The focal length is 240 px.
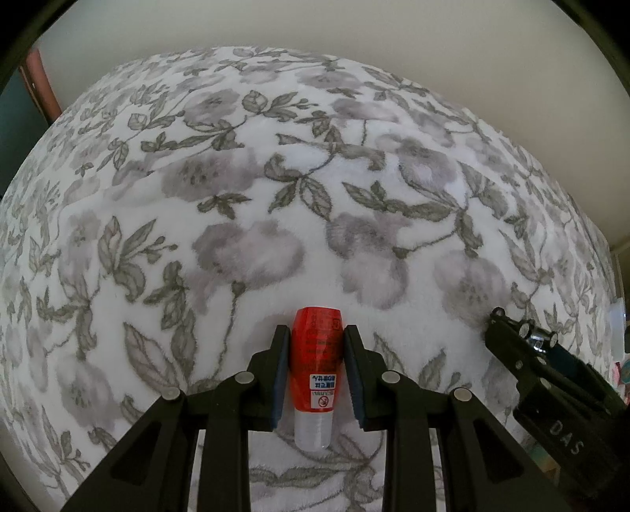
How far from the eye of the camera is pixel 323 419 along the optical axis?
4.07 inches

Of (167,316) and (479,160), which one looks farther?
(479,160)

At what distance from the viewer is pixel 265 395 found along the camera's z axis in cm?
7.5

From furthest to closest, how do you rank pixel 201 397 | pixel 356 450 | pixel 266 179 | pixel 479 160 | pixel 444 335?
pixel 479 160
pixel 266 179
pixel 444 335
pixel 356 450
pixel 201 397

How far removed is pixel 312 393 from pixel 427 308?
0.09 m

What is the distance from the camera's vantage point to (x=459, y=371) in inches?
5.03

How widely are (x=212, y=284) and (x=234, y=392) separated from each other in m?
0.08

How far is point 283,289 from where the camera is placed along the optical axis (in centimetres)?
13.6

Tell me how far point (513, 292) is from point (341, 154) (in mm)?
178

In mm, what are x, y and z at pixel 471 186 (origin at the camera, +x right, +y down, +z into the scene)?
(138, -74, 169)

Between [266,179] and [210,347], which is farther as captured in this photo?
[266,179]

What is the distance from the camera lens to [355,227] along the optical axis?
153mm

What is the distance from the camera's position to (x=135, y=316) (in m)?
0.12

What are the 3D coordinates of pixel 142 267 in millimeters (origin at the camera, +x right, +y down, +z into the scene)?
(-114, -2, 132)

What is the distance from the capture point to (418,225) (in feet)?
0.52

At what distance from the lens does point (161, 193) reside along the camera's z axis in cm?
14.8

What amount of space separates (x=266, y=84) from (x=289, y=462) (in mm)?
334
